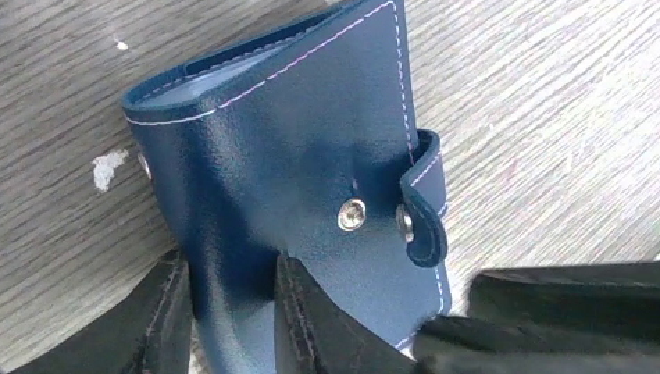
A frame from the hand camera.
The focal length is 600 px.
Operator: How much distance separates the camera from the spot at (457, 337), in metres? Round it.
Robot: Roughly 0.13 m.
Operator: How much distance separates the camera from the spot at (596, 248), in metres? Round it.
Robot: Roughly 0.29 m.
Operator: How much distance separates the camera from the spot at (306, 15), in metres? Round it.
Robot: Roughly 0.14 m.
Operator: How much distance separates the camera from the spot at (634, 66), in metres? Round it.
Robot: Roughly 0.26 m.
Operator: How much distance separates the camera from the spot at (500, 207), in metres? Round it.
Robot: Roughly 0.23 m.
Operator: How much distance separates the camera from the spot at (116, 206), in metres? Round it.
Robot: Roughly 0.13 m.
